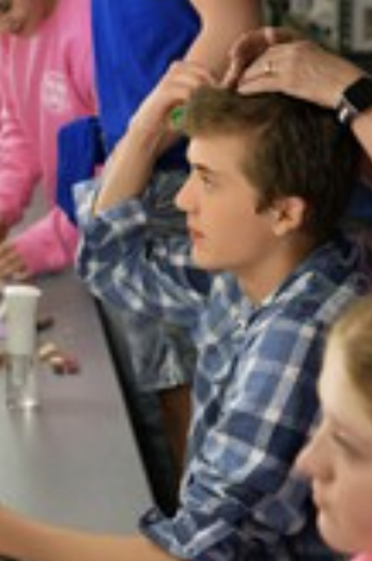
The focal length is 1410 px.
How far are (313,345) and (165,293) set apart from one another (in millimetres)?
491

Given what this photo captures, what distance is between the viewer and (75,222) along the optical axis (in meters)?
2.47

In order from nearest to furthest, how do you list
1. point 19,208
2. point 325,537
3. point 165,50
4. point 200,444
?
point 325,537, point 200,444, point 165,50, point 19,208

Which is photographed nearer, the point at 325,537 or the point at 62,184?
the point at 325,537

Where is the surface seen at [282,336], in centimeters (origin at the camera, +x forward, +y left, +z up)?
(148, -10, -6)

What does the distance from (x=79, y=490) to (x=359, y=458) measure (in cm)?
79

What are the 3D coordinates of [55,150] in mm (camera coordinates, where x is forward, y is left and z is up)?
(2807, 256, 256)

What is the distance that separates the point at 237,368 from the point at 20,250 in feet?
3.59

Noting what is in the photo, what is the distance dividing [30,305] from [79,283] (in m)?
0.57

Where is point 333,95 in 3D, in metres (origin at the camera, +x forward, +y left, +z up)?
(1.58, -0.17, 0.21)

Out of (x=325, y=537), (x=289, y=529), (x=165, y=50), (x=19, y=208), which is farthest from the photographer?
(x=19, y=208)

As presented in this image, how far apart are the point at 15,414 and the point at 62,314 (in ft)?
1.45

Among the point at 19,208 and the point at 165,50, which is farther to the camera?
the point at 19,208

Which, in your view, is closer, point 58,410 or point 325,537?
point 325,537

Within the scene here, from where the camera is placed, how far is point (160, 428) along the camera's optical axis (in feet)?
7.55

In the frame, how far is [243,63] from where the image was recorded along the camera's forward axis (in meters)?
1.64

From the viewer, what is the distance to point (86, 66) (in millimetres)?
2753

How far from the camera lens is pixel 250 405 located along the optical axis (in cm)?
145

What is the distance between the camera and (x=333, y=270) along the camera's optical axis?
156 centimetres

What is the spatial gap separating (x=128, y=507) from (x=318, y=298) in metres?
0.38

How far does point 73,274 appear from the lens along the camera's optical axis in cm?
264

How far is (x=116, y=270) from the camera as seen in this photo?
6.44 feet

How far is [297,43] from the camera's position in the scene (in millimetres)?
1641
